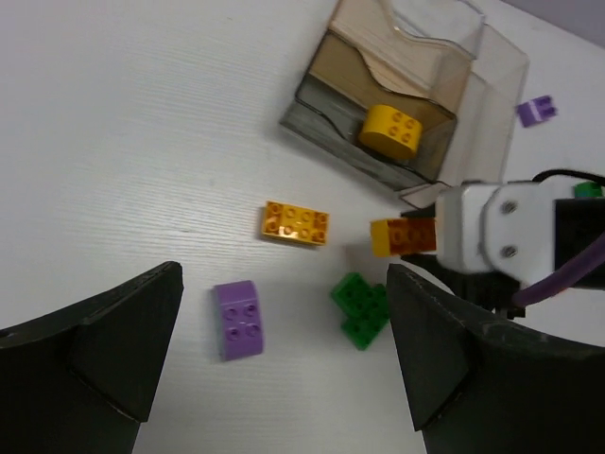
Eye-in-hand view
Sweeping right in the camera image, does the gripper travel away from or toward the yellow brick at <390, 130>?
toward
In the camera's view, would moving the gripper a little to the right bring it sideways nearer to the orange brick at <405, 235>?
yes
